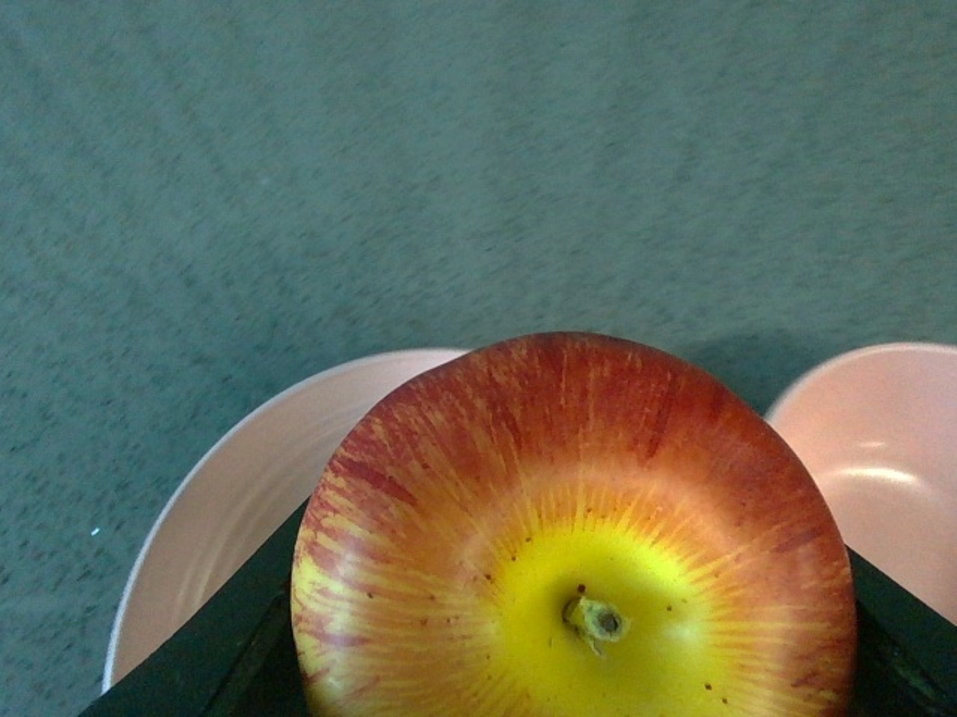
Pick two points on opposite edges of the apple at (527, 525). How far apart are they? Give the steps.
Physical span ≈ 6.2 cm
Edge pixels: (302, 525), (835, 525)
Apparent span = 835 − 302 = 533 px
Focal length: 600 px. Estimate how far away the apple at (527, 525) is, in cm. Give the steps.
Distance from the camera = focal length × physical span ÷ apparent span = 600 × 6.2 ÷ 533 = 7.0 cm
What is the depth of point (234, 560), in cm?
21.2
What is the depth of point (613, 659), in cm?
6.5
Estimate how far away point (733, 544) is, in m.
0.07
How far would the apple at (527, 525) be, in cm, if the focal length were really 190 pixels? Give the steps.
Distance from the camera = focal length × physical span ÷ apparent span = 190 × 6.2 ÷ 533 = 2.2 cm
